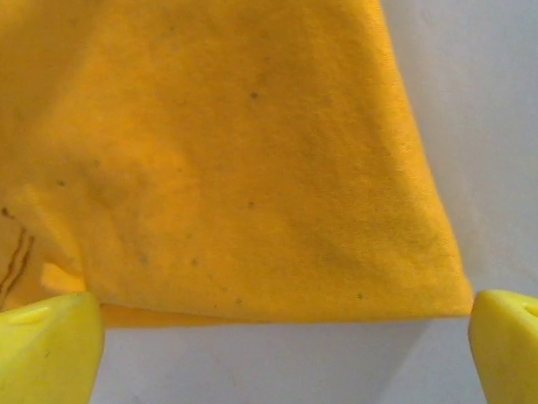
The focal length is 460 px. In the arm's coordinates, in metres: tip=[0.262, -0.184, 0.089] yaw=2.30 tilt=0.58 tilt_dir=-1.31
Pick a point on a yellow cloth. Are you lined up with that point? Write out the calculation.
Yellow cloth: at (158, 120)
Going straight down, the gripper lands at: (381, 223)
Error right in the image ≈ -0.096 m
Error up in the image ≈ 0.027 m
Image right, in the arm's axes = (cos(yaw), sin(yaw)) = (cos(2.30), sin(2.30)) = (-0.666, 0.746)
Image up, in the arm's axes = (-sin(yaw), cos(yaw)) = (-0.746, -0.666)
Move = error right × image right + error up × image up = -0.096 × (-0.666, 0.746) + 0.027 × (-0.746, -0.666) = (0.044, -0.090) m
Goal = tip + move = (0.262, -0.184) + (0.044, -0.090) = (0.306, -0.274) m
Distance to move = √(0.044² + (-0.090)²) = 0.100 m
Lined up (within 0.02 m)? 0.100 ≥ 0.02, so no
